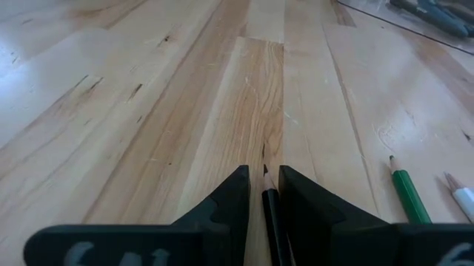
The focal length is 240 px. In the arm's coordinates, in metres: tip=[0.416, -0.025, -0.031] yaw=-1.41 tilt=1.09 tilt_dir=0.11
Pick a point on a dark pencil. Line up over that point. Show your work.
Dark pencil: at (267, 203)
Where the gripper would land: (259, 183)
Offset right in the picture ≈ 0.002 m
Offset up in the picture ≈ -0.011 m
Picture right, in the arm's axes = (cos(yaw), sin(yaw)) = (cos(-1.41), sin(-1.41)) = (0.160, -0.987)
Picture up, in the arm's axes = (-sin(yaw), cos(yaw)) = (0.987, 0.160)
Move = offset right * picture right + offset up * picture up = 0.002 * (0.160, -0.987) + (-0.011) * (0.987, 0.160) = (-0.011, -0.004) m
Target = tip + move = (0.416, -0.025) + (-0.011, -0.004) = (0.405, -0.029) m
Length of the move = sqrt((-0.011)^2 + (-0.004)^2) = 0.012 m
Already lined up (within 0.02 m)? 0.012 < 0.02, so yes
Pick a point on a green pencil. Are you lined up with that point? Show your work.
Green pencil: at (406, 196)
Where the gripper would land: (259, 183)
Offset right in the picture ≈ 0.073 m
Offset up in the picture ≈ -0.003 m
Picture right, in the arm's axes = (cos(yaw), sin(yaw)) = (cos(-1.41), sin(-1.41)) = (0.160, -0.987)
Picture up, in the arm's axes = (-sin(yaw), cos(yaw)) = (0.987, 0.160)
Move = offset right * picture right + offset up * picture up = 0.073 * (0.160, -0.987) + (-0.003) * (0.987, 0.160) = (0.009, -0.073) m
Target = tip + move = (0.416, -0.025) + (0.009, -0.073) = (0.425, -0.098) m
Length of the move = sqrt(0.009^2 + (-0.073)^2) = 0.074 m
Lined up (within 0.02 m)? 0.074 >= 0.02, so no
